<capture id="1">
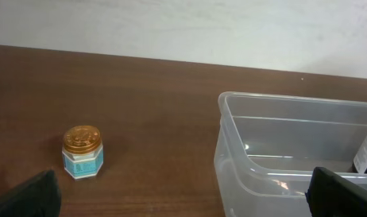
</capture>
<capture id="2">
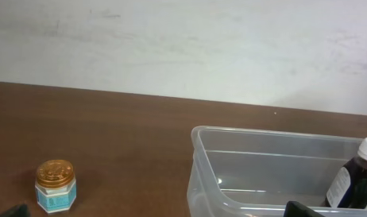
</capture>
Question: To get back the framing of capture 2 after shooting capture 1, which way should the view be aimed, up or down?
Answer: up

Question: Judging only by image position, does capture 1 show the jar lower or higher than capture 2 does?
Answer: higher

